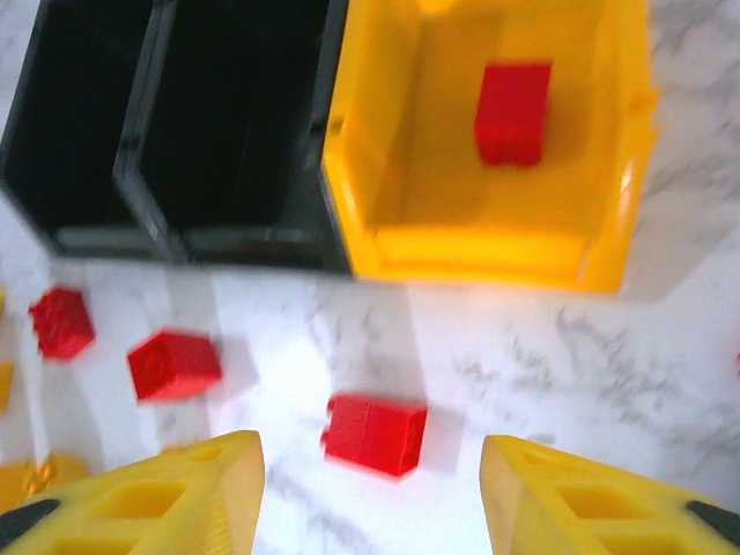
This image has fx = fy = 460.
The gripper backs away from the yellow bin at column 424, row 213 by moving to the left.
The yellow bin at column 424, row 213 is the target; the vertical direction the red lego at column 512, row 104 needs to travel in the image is down.
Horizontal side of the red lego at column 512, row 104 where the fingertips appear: left
